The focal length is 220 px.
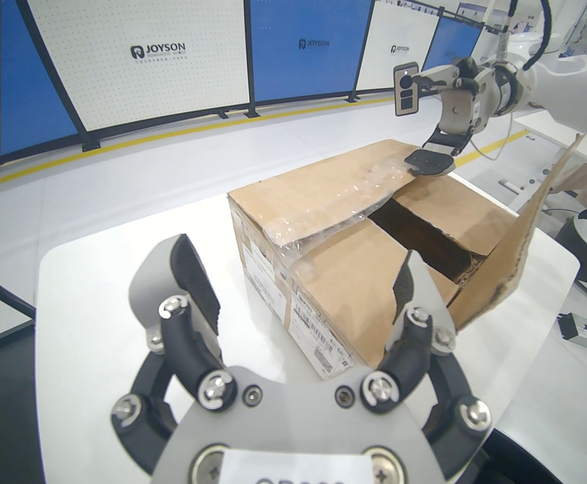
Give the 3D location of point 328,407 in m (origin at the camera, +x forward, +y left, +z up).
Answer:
(0.055, -0.008, -0.042)

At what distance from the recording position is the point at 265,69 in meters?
2.15

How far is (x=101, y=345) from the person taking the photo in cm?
28.0

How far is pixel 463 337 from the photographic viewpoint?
1.085ft

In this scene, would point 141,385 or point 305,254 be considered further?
point 305,254

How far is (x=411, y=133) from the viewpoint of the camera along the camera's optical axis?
245.8cm

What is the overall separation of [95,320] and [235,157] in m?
1.72

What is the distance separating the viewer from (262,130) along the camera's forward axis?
2.16 meters

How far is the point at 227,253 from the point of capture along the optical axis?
39.5 cm

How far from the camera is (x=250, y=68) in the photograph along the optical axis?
2.07 m

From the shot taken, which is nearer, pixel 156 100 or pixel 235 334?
pixel 235 334

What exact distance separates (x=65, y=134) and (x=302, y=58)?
2.30 m

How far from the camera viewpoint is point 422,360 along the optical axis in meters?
0.07

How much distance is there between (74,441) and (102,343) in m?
0.11

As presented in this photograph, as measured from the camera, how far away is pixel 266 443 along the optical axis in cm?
4.9

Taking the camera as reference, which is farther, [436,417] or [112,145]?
[112,145]

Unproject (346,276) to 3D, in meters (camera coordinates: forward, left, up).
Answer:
(0.196, -0.043, -0.031)

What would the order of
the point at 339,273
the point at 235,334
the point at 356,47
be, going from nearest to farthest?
1. the point at 339,273
2. the point at 235,334
3. the point at 356,47

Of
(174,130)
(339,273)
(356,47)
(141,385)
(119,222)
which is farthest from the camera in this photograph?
(356,47)

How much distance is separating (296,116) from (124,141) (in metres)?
1.73

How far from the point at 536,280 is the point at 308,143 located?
6.502 ft

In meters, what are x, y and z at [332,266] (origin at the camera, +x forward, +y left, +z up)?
(0.201, -0.031, -0.023)

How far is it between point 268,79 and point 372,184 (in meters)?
2.60
